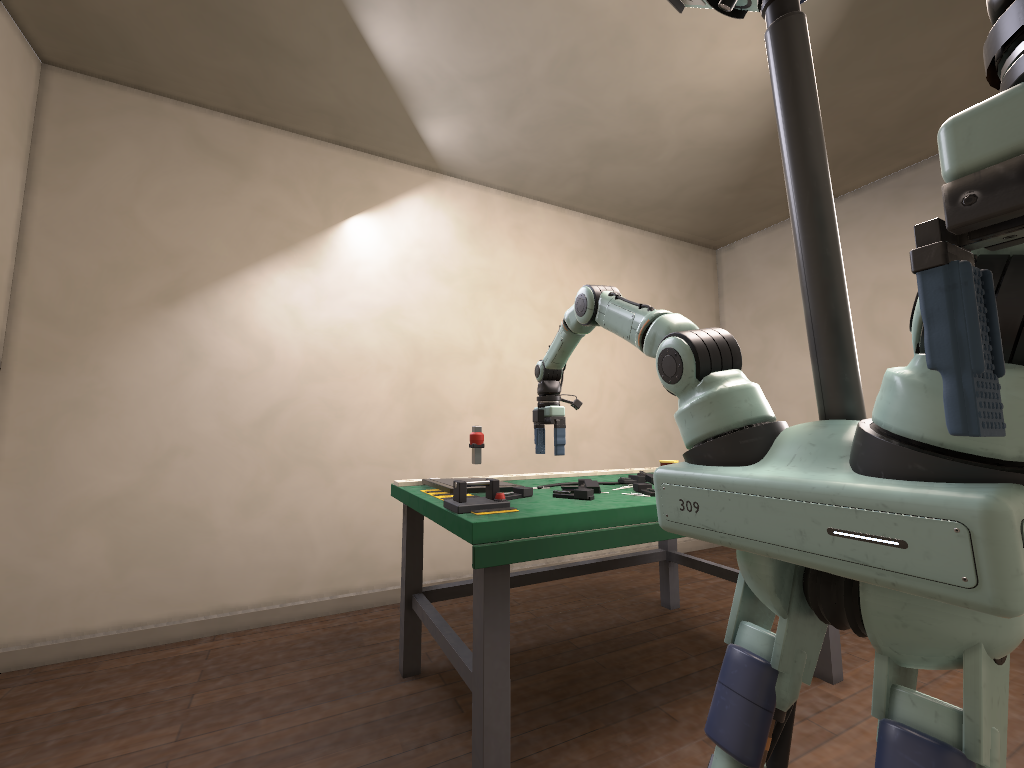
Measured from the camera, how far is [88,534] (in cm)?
187.2

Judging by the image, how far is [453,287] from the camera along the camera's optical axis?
9.077 feet

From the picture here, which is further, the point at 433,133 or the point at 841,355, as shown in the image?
the point at 433,133

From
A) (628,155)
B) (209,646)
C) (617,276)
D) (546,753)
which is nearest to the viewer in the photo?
(546,753)

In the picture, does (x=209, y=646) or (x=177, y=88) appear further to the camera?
(x=177, y=88)

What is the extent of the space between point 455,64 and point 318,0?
57.6cm

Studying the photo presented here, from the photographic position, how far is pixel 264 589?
2.141 m

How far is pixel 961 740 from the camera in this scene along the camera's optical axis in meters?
0.413

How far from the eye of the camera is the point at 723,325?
12.737ft

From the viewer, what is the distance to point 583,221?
10.865 feet

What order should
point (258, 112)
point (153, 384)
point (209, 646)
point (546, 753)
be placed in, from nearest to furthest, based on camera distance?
point (546, 753), point (209, 646), point (153, 384), point (258, 112)

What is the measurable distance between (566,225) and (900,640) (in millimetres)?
3133

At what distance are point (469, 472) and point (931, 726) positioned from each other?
2367mm

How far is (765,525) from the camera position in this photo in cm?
50.9

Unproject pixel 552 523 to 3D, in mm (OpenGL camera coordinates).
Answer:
(102, -351, -1089)

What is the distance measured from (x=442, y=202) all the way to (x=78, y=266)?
6.031 feet

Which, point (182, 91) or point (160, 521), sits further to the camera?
point (182, 91)

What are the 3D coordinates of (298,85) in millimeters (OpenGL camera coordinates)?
(-1033, 1444, -2097)

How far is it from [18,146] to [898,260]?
466.5 cm

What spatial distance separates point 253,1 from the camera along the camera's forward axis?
169.0 centimetres

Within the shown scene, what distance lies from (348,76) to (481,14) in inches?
28.18

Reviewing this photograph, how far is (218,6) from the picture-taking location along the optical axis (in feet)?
5.608

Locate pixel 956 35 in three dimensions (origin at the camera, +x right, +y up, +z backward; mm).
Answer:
(1889, 1481, -1842)
